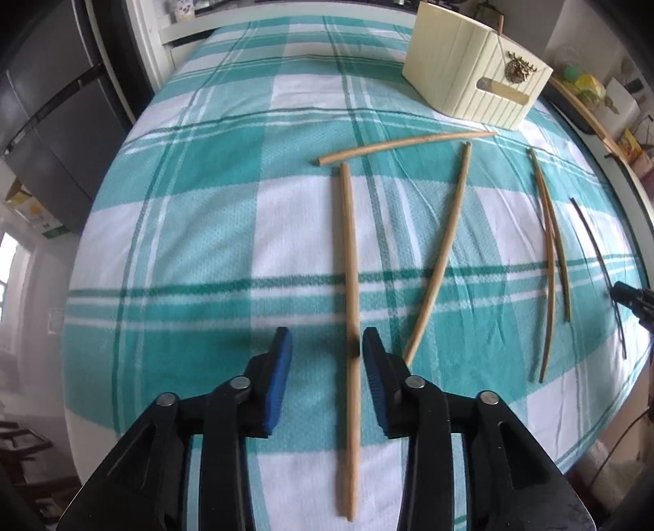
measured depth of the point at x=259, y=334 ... 132 millimetres
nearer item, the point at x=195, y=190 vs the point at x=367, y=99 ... the point at x=195, y=190
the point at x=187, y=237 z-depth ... 152 millimetres
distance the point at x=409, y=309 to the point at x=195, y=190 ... 171 millimetres
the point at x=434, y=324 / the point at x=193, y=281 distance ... 149 millimetres
